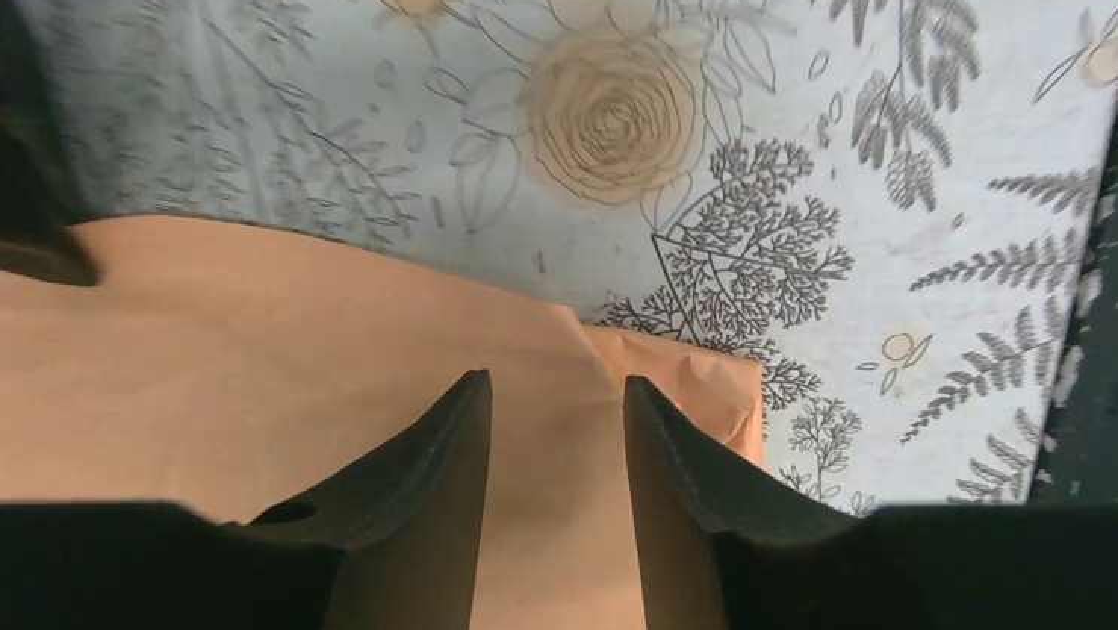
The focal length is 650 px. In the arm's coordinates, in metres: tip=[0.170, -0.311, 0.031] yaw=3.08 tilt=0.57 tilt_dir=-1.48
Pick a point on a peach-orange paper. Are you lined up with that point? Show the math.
Peach-orange paper: at (195, 383)
Going straight down, the gripper lands at: (570, 350)
Offset right in the image ≈ -0.107 m
Offset up in the image ≈ -0.015 m
Image right, in the arm's axes = (cos(yaw), sin(yaw)) = (cos(3.08), sin(3.08)) = (-0.998, 0.062)
Image up, in the arm's axes = (-sin(yaw), cos(yaw)) = (-0.062, -0.998)
Move = offset right * image right + offset up * image up = -0.107 * (-0.998, 0.062) + (-0.015) * (-0.062, -0.998) = (0.108, 0.008) m
New position = tip + move = (0.170, -0.311) + (0.108, 0.008) = (0.278, -0.303) m
Length of the move = sqrt(0.108^2 + 0.008^2) = 0.108 m
Lined up (within 0.02 m)? 0.108 >= 0.02, so no
